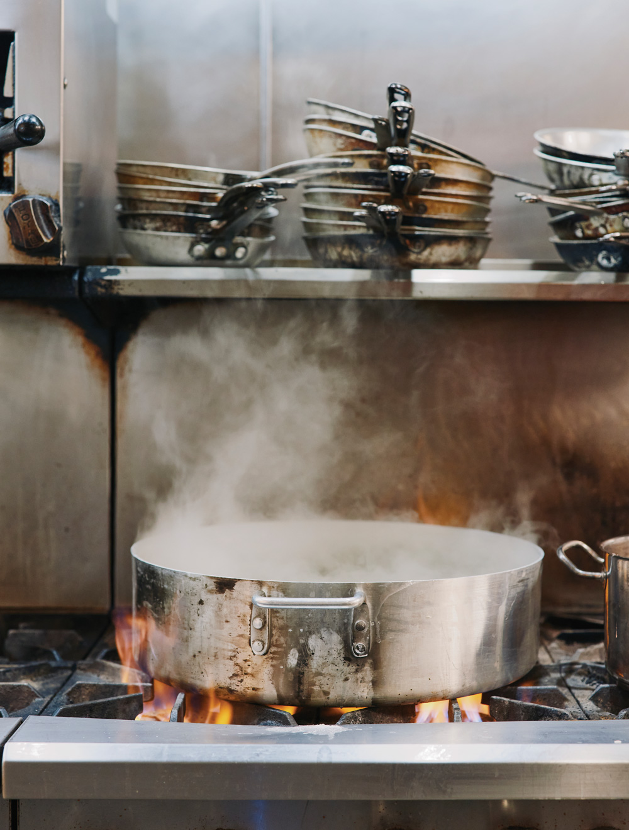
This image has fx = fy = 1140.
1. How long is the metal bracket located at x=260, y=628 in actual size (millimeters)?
Roughly 66 mm at its longest.
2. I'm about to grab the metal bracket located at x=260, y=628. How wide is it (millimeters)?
Maybe 21 mm.
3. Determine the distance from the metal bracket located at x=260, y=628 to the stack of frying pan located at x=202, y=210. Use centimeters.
Just about 50.1 cm.
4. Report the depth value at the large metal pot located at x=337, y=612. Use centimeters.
About 114.9 cm from the camera.
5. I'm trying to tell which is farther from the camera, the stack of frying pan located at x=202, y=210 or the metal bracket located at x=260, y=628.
The stack of frying pan is deeper.
